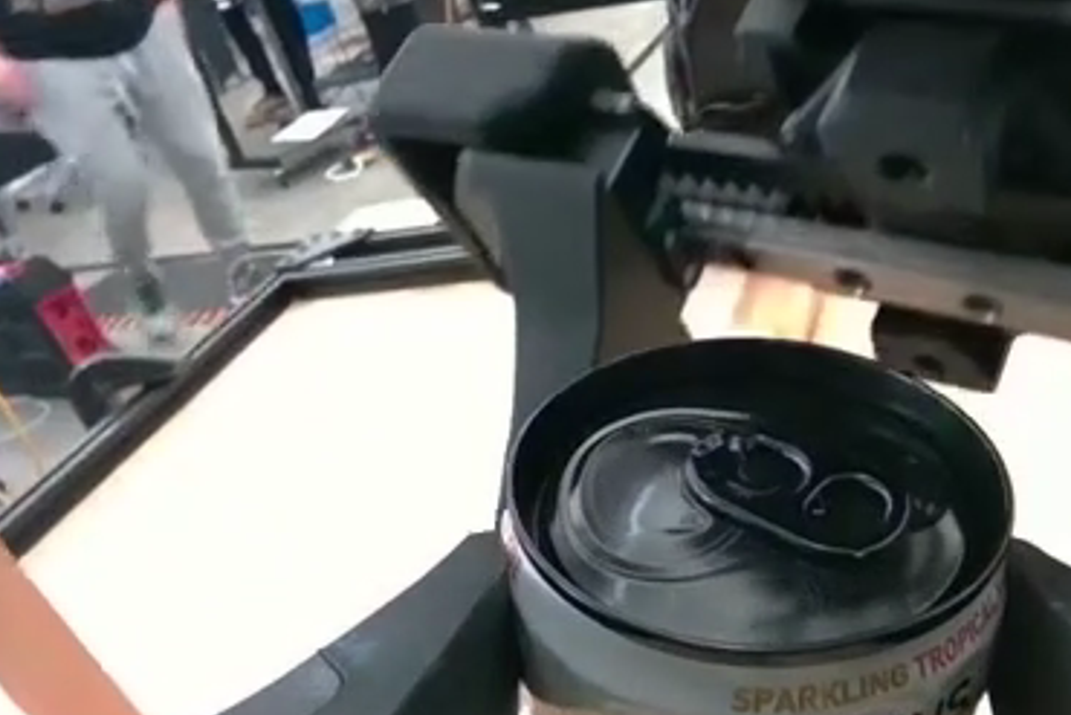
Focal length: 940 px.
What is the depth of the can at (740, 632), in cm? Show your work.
Physical size ≈ 4.5 cm
Edges: (522, 632), (994, 632)
Apparent size = 994 - 522 = 472 px
Depth = focal length · physical size / apparent size = 940 · 4.5 / 472 = 9.0 cm
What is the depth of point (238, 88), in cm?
440.9
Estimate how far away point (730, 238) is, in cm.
15.2
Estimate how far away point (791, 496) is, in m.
0.097
